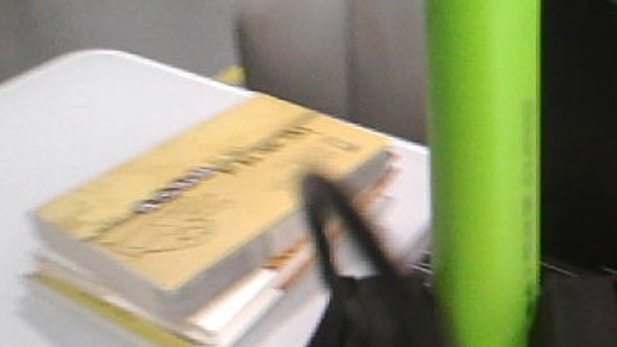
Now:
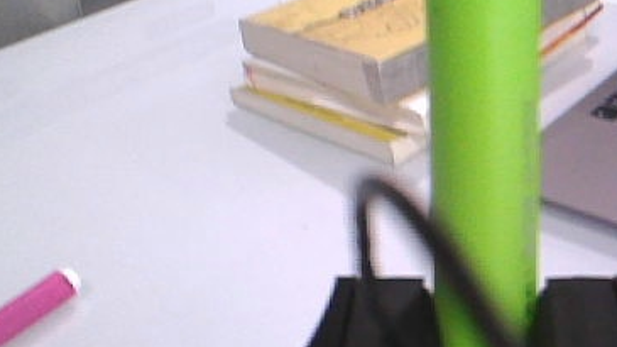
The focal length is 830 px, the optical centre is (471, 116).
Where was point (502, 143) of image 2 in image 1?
moved
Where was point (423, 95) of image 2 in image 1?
[219, 302]
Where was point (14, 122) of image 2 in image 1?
out of view
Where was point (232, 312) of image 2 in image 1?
out of view
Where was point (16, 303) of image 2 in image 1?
out of view
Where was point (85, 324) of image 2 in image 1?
out of view
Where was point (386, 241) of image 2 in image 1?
out of view
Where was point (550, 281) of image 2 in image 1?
on the gripper
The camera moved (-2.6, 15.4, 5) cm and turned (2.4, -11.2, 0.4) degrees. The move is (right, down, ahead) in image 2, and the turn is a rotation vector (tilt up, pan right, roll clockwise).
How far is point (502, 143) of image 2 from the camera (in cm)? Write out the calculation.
Match in image 1: it moved, so can't triangulate
Depth ≈ 10.3 cm
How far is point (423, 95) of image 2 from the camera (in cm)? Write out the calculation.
Match in image 1: (219, 302)
Lens distortion: small
With the camera's turn undone = (219, 302) rotated by (-2.4, 11.2, -0.4) degrees = (388, 332)
Shift in y = 332 - 95 = 237 px
Pixels from centre = 332 - 116 = 216 px
Depth = (focal length × move down - pixels from centre × move ahead) / shift = (830 × 15.4 - 216 × 5) / 237 = (12782 - 1080) / 237 = 11702 / 237 = 49.4 cm
